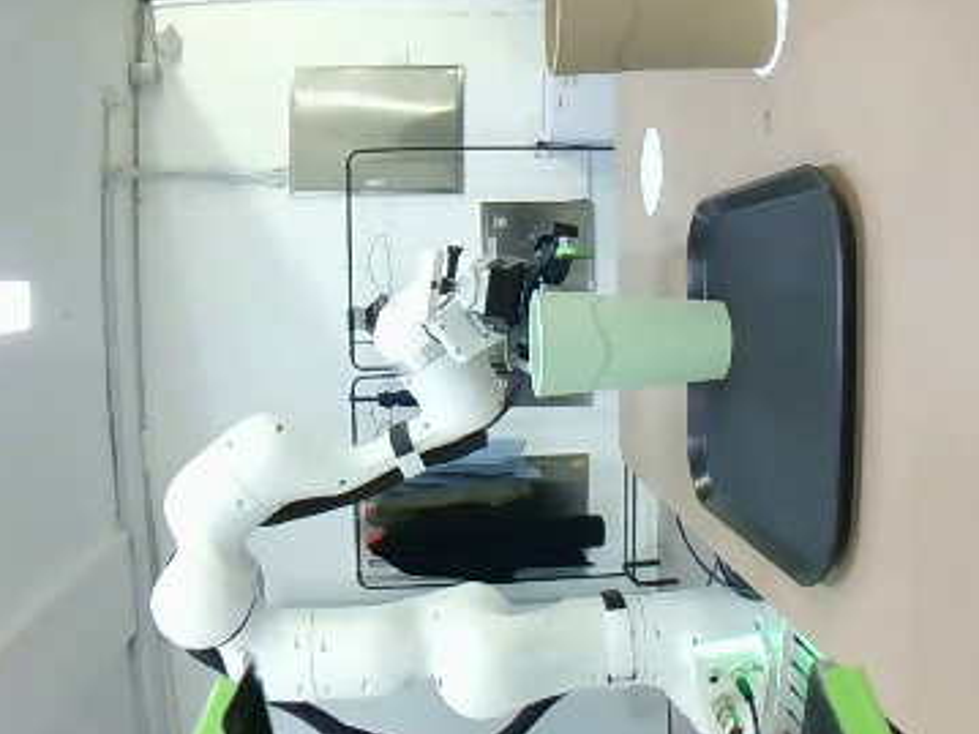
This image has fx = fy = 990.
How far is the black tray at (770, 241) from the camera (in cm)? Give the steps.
Real span ≈ 26.3 cm
Edge pixels: (771, 178), (771, 560)
Apparent span = 560 − 178 = 382 px
Distance = focal length × real span ÷ apparent span = 990 × 26.3 ÷ 382 = 68.2 cm
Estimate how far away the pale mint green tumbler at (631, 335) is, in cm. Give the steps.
Real span ≈ 6.9 cm
Edge pixels: (631, 298), (631, 386)
Apparent span = 386 − 298 = 88 px
Distance = focal length × real span ÷ apparent span = 990 × 6.9 ÷ 88 = 77.6 cm
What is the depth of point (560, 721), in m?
4.569
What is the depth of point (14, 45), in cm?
286.7
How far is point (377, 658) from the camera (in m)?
1.092
